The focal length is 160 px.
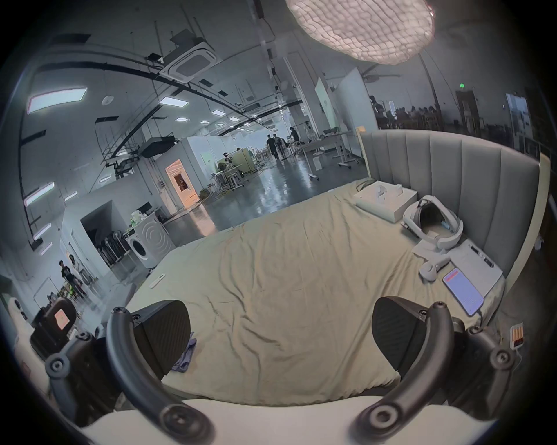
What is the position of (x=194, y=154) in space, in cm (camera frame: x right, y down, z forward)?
(-359.6, -291.3, 608.1)

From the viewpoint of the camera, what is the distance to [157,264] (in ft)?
7.542

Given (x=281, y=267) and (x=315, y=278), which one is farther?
(x=281, y=267)

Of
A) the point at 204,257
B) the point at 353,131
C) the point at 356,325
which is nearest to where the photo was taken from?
the point at 356,325

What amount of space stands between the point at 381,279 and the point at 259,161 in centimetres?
677.8

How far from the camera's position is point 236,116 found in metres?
6.253

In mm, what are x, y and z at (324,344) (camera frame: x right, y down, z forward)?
(119, 313, 339)

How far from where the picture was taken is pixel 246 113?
6206mm

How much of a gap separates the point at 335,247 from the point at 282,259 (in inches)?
9.08

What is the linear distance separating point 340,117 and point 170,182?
7.283 meters

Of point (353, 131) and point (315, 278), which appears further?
point (353, 131)

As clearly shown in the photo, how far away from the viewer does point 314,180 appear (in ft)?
10.573

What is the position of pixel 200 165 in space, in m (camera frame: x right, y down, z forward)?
(-3.326, -2.441, 6.319)

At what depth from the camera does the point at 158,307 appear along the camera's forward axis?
0.205 ft

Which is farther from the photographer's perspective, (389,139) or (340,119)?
(340,119)

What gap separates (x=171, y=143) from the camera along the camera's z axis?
230.34 inches

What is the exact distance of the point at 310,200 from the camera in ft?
3.812

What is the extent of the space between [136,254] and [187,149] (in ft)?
18.169

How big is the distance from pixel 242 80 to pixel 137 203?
23.320ft

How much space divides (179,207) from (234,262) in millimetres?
7629

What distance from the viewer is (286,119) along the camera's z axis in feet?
19.968

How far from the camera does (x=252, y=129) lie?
629.0 centimetres

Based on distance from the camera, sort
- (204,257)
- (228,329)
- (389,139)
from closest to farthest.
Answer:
(228,329)
(389,139)
(204,257)
